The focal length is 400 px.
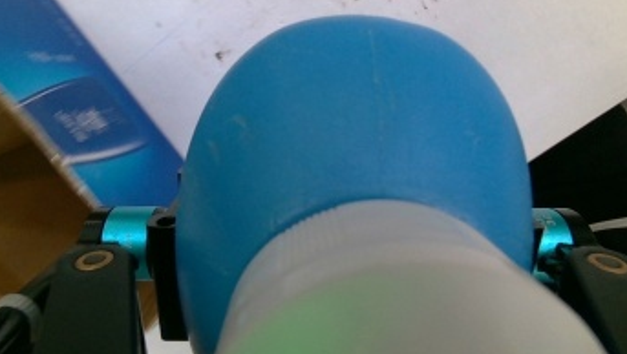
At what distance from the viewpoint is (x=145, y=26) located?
1.111 feet

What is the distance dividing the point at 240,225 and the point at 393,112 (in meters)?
0.04

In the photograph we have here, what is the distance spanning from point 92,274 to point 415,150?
0.07 m

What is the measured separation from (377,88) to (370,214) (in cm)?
2.9

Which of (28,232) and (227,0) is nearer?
(28,232)

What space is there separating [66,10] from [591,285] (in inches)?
15.76

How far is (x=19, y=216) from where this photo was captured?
0.924 ft

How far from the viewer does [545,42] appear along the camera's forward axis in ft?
1.22

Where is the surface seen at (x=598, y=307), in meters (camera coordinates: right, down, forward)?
(0.052, 0.024, 0.075)

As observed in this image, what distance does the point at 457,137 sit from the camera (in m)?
0.09

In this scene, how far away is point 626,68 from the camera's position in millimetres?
385

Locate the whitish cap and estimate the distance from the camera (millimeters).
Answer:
[414, 316], 56 millimeters

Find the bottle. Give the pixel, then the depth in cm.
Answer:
[361,143], 8.5 cm

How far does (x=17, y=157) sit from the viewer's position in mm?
312

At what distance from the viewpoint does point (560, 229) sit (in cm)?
10.7

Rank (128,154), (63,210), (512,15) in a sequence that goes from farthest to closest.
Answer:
(512,15)
(63,210)
(128,154)

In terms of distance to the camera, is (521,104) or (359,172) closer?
(359,172)

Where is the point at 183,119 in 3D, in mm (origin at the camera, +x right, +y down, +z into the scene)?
(-121, -54, 364)

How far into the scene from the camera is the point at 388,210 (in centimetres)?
7.9
